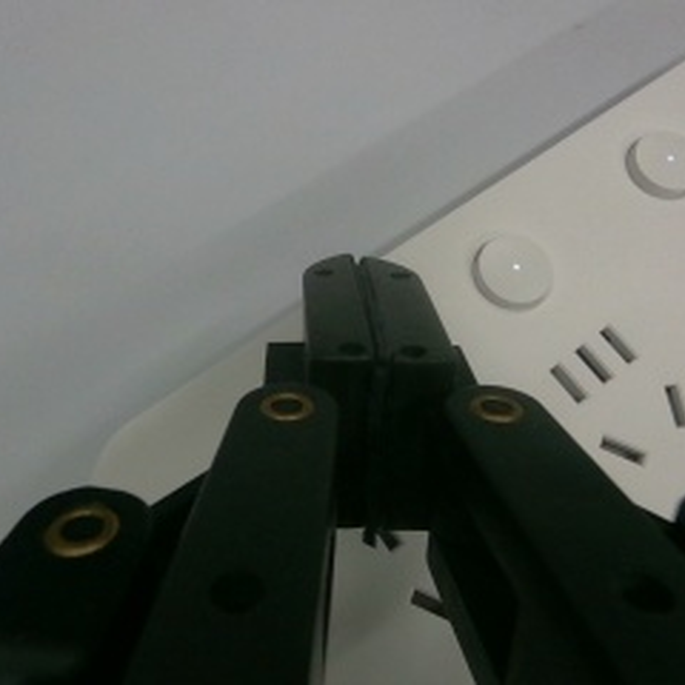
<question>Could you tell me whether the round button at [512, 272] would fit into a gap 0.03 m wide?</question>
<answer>yes</answer>
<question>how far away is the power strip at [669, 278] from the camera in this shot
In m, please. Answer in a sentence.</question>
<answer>The power strip at [669, 278] is at a depth of 0.118 m.</answer>
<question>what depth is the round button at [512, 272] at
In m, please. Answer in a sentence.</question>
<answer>Seen from the camera, the round button at [512, 272] lies at a depth of 0.115 m.</answer>
